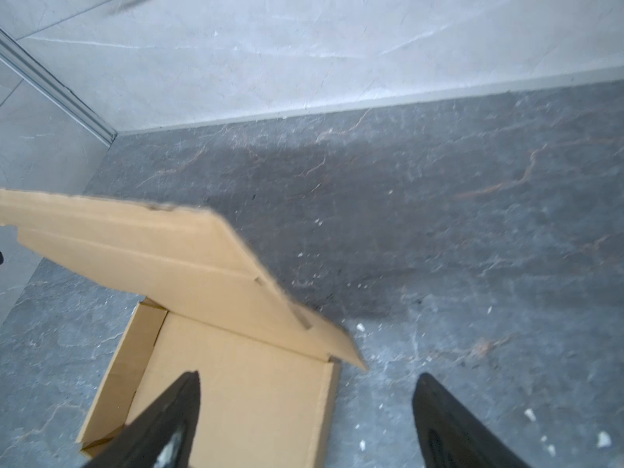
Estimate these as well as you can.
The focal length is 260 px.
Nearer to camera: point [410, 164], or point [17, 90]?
point [410, 164]
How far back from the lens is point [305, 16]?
about 39 cm
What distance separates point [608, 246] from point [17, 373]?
about 86 cm
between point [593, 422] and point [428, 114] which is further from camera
point [428, 114]
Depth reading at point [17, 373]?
about 45 cm
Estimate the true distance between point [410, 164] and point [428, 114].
about 9 cm
